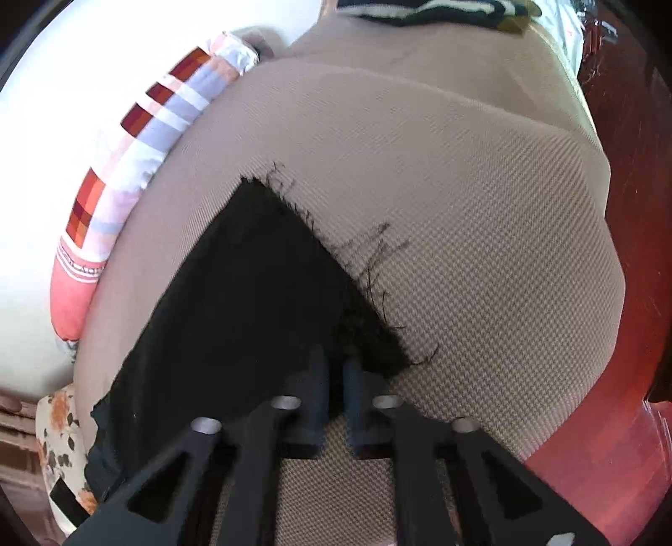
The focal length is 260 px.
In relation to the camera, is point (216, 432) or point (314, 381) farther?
point (314, 381)

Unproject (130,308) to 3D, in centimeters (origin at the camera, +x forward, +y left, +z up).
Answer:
(29.3, 30.0, -3.5)

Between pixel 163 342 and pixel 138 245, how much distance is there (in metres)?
0.250

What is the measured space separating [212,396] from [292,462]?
2.81 inches

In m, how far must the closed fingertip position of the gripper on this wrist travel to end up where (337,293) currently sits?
0.034

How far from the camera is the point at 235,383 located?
0.492 feet

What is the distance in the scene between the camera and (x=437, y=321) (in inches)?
4.67

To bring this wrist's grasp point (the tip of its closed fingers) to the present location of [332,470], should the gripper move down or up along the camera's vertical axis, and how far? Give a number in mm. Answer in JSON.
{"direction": "down", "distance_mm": 69}

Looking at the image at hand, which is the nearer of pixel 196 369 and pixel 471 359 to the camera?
pixel 471 359

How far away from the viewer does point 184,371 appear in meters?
0.170

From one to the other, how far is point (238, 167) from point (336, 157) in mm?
120

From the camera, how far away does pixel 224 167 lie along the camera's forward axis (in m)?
0.252

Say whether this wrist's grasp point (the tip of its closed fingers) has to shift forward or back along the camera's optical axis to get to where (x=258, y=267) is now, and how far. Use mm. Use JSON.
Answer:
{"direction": "forward", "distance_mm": 42}

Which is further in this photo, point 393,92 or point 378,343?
point 393,92

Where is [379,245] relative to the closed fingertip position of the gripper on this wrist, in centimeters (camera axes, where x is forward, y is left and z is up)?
(1.3, -2.4, 5.9)

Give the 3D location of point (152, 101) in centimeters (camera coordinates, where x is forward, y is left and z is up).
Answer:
(28.7, 32.8, 33.0)

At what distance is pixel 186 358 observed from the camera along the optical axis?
0.567ft

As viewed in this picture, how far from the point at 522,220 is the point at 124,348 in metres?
0.460

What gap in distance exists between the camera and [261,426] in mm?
65

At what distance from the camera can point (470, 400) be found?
0.102m

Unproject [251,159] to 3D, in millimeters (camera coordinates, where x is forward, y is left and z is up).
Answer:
(229, 84, 126)

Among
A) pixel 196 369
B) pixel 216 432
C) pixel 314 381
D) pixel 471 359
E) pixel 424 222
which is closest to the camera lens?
pixel 216 432

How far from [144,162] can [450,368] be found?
55.2 centimetres

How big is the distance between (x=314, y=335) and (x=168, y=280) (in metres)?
0.205

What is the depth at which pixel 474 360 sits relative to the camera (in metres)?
0.106

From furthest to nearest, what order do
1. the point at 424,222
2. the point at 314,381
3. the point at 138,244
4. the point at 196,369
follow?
the point at 138,244
the point at 196,369
the point at 424,222
the point at 314,381

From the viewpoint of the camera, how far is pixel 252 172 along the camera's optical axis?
0.220 m
